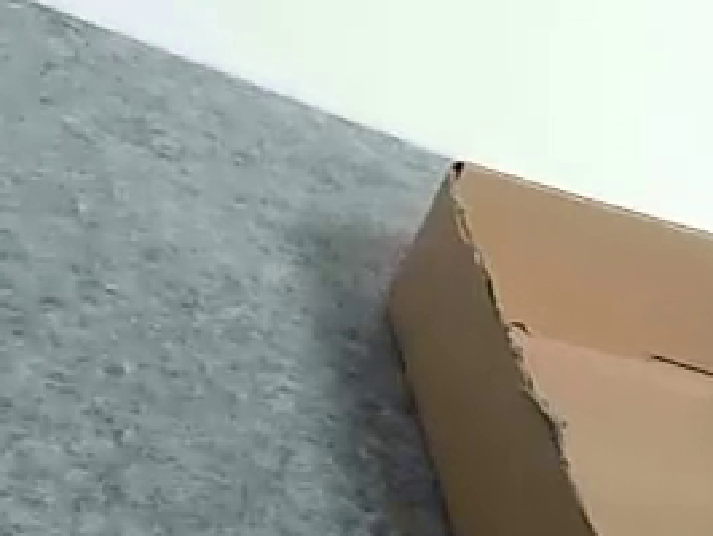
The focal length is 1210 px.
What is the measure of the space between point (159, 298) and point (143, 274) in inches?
0.42

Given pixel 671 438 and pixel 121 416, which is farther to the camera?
pixel 671 438

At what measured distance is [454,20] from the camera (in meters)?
0.46

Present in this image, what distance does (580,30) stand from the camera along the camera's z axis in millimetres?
464

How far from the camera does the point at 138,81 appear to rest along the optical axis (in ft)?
1.41

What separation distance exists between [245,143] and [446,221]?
101 millimetres

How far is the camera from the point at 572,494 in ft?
0.85

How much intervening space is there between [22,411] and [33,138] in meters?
0.12

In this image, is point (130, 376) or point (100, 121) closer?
point (130, 376)

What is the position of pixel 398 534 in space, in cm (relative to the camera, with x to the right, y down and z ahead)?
(1.1, 6.7, 29.9)

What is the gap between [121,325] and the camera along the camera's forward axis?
32.1 centimetres

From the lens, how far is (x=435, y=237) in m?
0.36

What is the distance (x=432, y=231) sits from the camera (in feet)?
1.19

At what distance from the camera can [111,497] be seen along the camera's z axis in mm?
270

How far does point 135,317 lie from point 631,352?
17.7cm

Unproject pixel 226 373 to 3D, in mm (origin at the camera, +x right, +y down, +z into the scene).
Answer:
(-35, 28, 323)

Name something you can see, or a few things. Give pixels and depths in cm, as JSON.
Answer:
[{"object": "cardboard box", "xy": [708, 456], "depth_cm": 38.3}]
